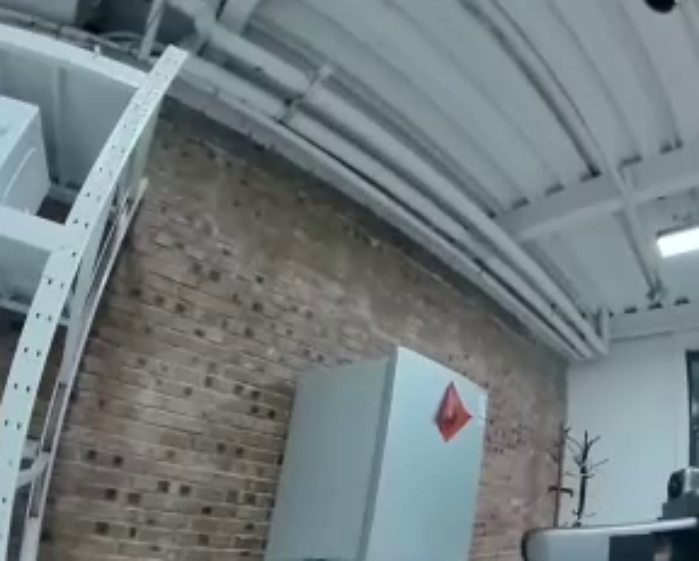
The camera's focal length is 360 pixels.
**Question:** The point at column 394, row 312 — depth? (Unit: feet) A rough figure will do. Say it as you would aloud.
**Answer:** seven feet

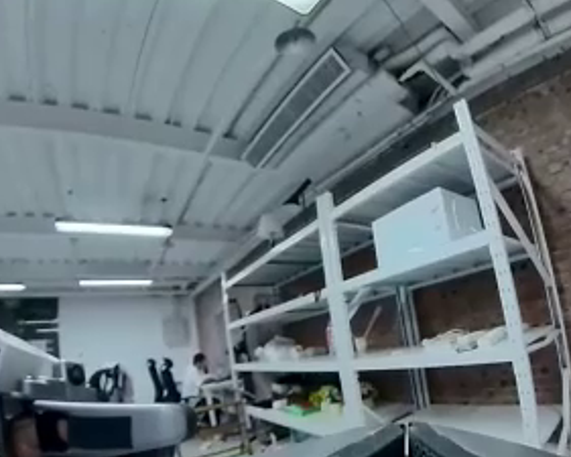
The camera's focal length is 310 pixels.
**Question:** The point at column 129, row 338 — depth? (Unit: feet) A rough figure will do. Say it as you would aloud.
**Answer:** twenty-one feet

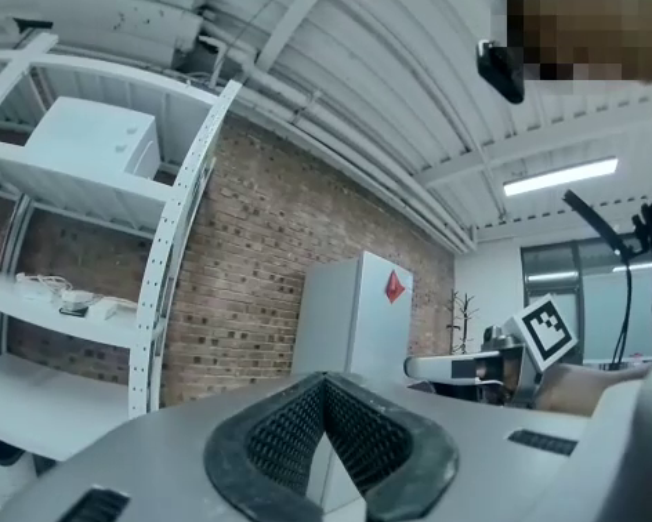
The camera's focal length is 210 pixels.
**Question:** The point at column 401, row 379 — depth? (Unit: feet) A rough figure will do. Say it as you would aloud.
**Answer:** four feet

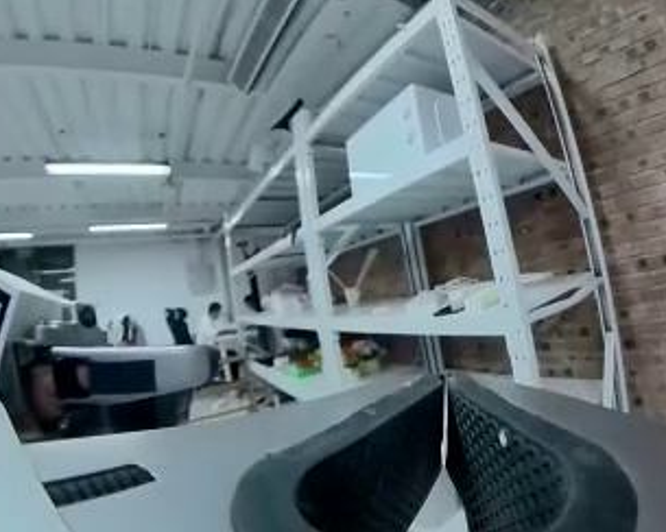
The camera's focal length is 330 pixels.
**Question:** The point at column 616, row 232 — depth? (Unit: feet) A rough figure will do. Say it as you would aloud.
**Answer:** three feet

